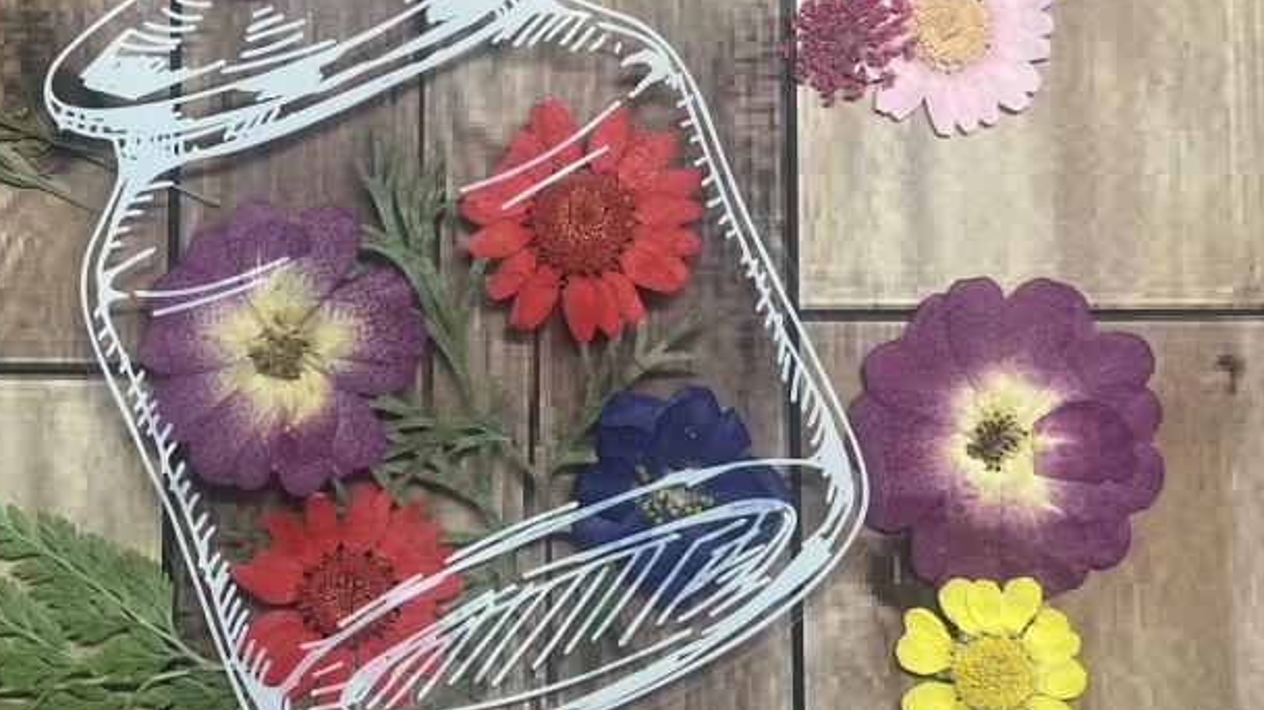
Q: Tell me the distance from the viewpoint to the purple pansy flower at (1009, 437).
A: ~17 cm
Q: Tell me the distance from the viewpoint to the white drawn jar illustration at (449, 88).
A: ~18 cm
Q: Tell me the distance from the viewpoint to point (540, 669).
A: ~17 cm
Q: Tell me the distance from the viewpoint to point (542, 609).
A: ~17 cm
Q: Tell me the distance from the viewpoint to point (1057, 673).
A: ~17 cm
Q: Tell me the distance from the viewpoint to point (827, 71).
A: ~18 cm
